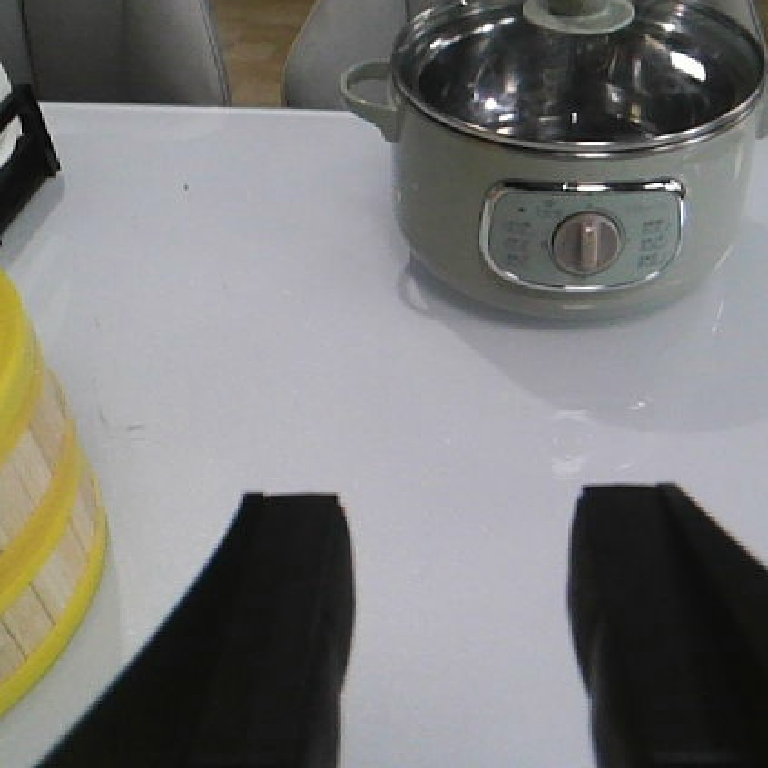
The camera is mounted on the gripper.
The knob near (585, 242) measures 40 mm across.
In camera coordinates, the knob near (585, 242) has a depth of 522 mm.
